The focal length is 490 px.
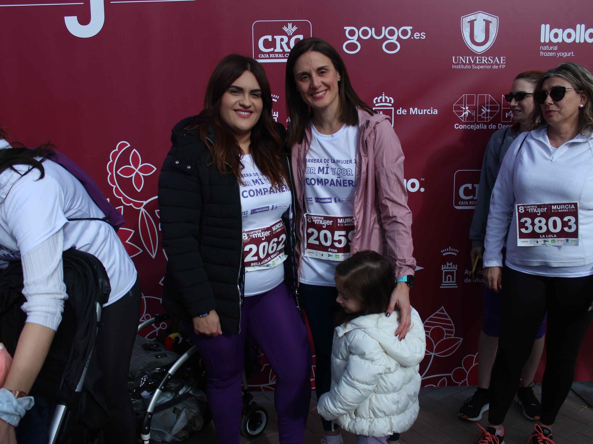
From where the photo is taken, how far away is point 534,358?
3.15 m

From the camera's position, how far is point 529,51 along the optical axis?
3.15 meters

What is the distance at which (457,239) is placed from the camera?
10.9 ft

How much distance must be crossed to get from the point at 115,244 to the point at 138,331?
1.50 meters

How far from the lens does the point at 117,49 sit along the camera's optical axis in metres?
3.10

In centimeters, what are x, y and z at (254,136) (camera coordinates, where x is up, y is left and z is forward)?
(41, 20, 234)

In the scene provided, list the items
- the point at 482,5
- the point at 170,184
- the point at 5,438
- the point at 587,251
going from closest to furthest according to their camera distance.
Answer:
the point at 5,438, the point at 170,184, the point at 587,251, the point at 482,5

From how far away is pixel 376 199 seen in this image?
92.0 inches

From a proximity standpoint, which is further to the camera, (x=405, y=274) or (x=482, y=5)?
(x=482, y=5)

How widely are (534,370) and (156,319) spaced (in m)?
2.41

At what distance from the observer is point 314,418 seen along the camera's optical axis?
3.10 meters

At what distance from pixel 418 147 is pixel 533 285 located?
1186 mm

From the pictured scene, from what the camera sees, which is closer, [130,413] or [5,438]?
[5,438]

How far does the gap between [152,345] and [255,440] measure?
2.74 ft

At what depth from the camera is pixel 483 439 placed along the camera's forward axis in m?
2.70

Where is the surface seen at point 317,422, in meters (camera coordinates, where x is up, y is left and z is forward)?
(-1.26, -0.13, 3.05)

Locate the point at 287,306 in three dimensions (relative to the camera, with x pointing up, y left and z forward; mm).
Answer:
(-410, 44, 2359)

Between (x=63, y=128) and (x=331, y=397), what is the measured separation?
240 cm

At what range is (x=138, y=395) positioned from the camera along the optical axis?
103 inches

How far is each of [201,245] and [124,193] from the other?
1.39 meters

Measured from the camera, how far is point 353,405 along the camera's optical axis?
2.08 metres

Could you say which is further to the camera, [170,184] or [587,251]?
[587,251]

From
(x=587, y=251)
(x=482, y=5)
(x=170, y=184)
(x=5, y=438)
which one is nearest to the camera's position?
(x=5, y=438)
